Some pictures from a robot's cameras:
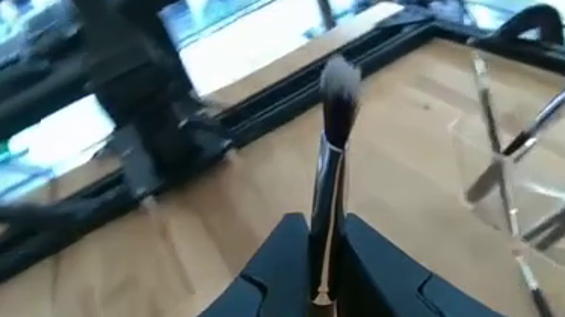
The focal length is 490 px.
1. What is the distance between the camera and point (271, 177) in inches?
20.2in
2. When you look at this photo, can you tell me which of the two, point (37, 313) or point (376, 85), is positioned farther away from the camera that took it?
point (376, 85)
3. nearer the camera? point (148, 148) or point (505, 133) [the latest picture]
point (505, 133)
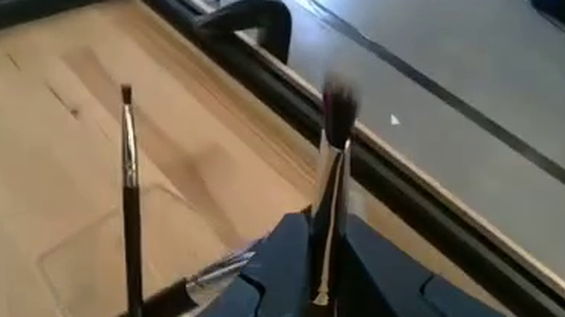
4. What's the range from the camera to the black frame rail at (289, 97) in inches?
13.6in
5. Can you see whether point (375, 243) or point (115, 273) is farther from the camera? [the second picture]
point (115, 273)
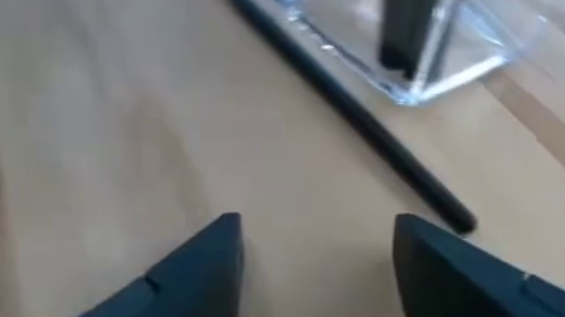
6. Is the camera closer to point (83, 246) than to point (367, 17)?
yes
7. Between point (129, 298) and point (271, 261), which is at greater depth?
point (271, 261)
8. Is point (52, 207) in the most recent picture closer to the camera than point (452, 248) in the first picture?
yes
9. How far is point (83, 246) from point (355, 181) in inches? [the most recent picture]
2.3in
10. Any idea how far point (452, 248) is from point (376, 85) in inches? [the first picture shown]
10.8in
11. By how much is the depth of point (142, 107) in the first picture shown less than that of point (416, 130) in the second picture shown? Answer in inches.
44.9in
